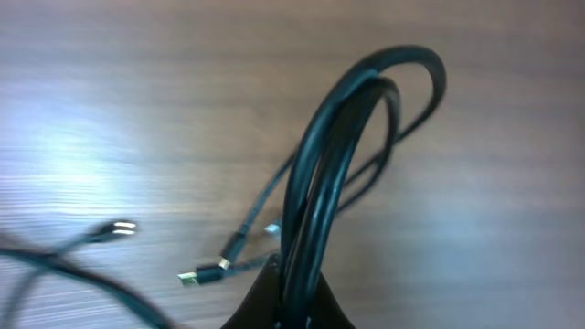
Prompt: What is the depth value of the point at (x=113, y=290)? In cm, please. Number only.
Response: 24.1

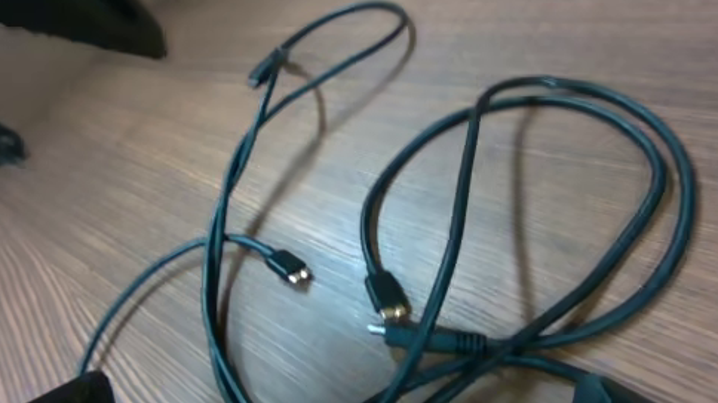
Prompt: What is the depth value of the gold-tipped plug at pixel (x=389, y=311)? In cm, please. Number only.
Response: 23.4

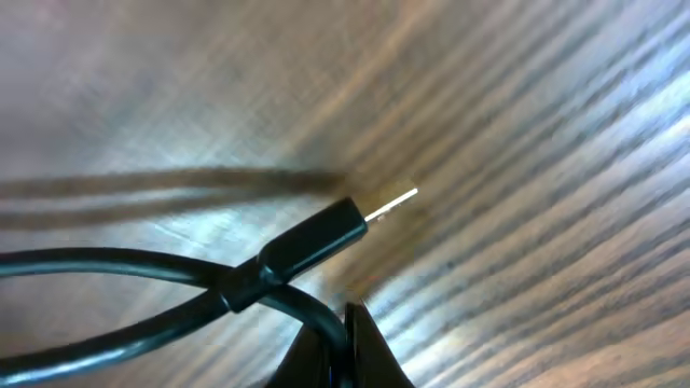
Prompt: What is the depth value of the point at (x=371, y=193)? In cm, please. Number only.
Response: 9.0

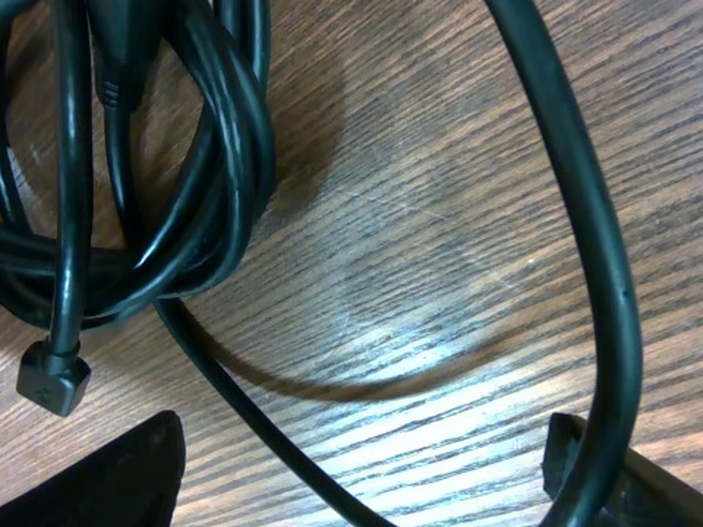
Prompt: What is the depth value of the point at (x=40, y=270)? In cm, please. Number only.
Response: 13.3

